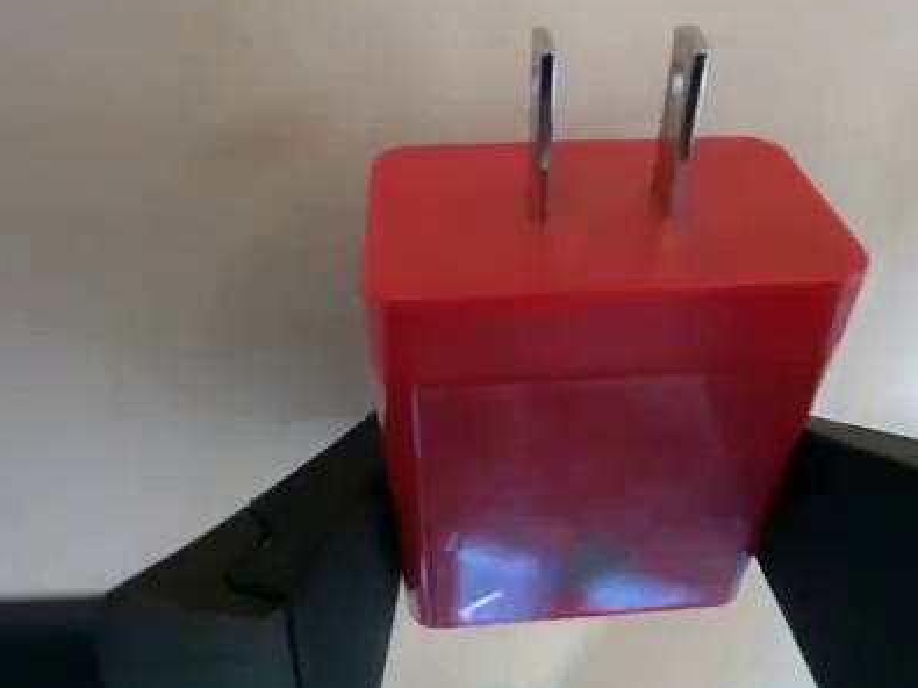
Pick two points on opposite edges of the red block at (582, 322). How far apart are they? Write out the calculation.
True size ~ 4.6 cm
Edges: (367, 339), (853, 301)
Size in the image = sqrt((853 - 367)**2 + (339 - 301)**2) = 487 px
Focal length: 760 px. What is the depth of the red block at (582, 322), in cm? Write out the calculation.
Depth = focal length * true size / size in the image = 760 * 4.6 / 487 = 7.2 cm
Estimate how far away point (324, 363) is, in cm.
10.7
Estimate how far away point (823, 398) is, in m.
0.143
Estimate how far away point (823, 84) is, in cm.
11.2
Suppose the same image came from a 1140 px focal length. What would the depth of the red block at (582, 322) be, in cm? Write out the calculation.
Depth = focal length * true size / size in the image = 1140 * 4.6 / 487 = 10.8 cm
